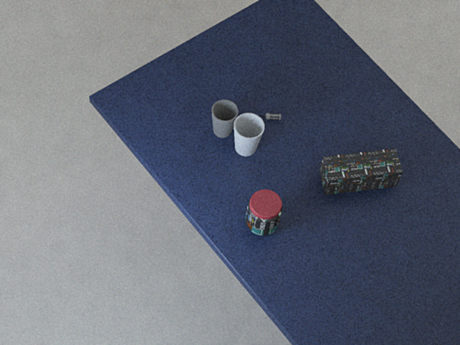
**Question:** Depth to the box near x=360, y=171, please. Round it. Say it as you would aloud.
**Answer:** three hundred centimetres

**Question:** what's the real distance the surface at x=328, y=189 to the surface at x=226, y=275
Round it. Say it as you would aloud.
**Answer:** eighty centimetres

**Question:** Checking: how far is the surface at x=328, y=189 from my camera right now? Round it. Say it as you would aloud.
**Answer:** three hundred two centimetres

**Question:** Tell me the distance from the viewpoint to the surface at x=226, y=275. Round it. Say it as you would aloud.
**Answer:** three hundred seventy-one centimetres

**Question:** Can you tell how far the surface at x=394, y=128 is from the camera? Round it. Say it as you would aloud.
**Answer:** three hundred sixteen centimetres

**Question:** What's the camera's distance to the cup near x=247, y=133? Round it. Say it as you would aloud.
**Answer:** three hundred nine centimetres

